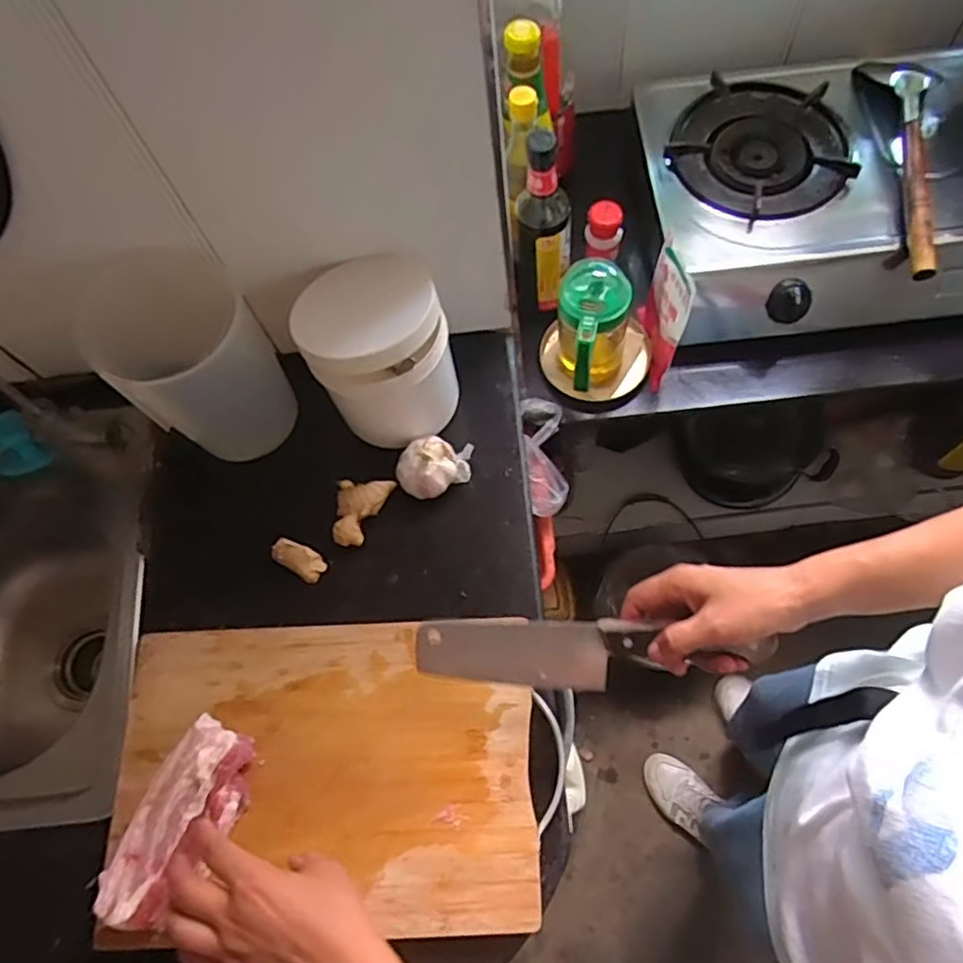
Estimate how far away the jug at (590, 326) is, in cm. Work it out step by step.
Endpoints: (596, 258), (587, 392)
Physical size ≈ 16.3 cm
Size in pixels = √((596 - 587)² + (392 - 258)²) = 134 px
Focal length ≈ 650 px
Distance = focal length · physical size / size in pixels = 650 · 16.3 / 134 = 79.1 cm
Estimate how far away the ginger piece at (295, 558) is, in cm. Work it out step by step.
Endpoints: (275, 542), (323, 575)
Physical size ≈ 5.3 cm
Size in pixels = √((323 - 275)² + (575 - 542)²) = 58 px
Distance = focal length · physical size / size in pixels = 650 · 5.3 / 58 = 59.4 cm
